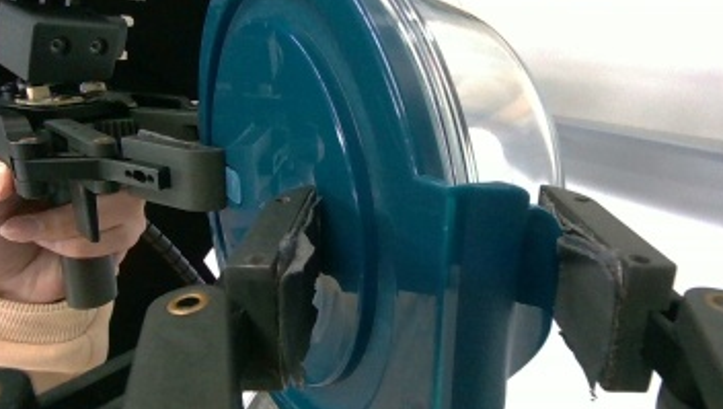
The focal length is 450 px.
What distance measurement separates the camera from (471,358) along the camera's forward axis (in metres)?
0.071

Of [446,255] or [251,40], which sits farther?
[251,40]

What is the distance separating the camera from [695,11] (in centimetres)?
28.4

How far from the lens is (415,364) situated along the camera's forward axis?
0.076 metres

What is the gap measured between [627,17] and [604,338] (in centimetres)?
34.2

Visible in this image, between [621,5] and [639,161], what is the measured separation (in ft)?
0.451

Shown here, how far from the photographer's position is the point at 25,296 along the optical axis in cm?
27.2

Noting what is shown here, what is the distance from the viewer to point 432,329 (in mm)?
71

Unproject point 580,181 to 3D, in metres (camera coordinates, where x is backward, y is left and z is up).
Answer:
(-0.300, -0.152, 0.016)

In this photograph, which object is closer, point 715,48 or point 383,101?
point 383,101

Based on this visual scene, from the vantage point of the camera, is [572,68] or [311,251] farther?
[572,68]

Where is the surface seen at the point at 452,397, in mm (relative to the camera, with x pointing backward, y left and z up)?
(-72, -15, -31)

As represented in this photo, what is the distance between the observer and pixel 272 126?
122 millimetres

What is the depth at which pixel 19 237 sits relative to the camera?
8.65 inches

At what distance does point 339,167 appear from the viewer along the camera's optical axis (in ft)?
0.281

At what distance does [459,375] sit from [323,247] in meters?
0.039

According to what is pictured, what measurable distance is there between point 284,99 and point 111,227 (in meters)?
0.179

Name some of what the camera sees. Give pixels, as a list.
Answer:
- clear bowl (500, 81)
